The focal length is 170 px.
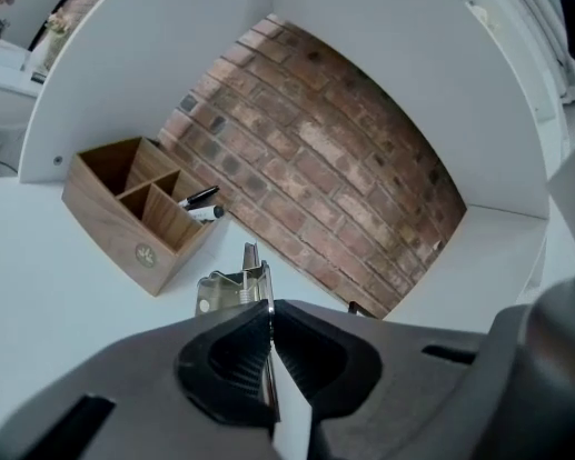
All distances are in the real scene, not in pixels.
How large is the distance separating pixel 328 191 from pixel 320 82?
0.269 m

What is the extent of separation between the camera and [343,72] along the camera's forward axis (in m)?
0.313

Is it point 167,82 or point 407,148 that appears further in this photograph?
point 407,148

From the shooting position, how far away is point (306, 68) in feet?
1.003

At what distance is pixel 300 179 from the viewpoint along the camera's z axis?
375 mm

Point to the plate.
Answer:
(236, 288)

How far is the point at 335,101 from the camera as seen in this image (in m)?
0.333

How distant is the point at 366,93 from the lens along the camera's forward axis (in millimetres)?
331

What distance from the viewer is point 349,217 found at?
40.6 cm

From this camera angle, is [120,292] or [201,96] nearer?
[120,292]

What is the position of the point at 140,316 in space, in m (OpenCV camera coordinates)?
(-0.149, 0.094, 0.127)

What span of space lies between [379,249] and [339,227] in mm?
139

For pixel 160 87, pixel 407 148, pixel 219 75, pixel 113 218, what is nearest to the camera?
pixel 113 218

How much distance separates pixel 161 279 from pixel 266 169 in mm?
301

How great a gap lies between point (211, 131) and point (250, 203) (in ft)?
0.648

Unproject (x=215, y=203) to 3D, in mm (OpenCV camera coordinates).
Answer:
(-108, -39, 235)

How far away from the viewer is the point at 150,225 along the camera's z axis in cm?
18.3

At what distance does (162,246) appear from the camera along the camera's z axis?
5.49 inches
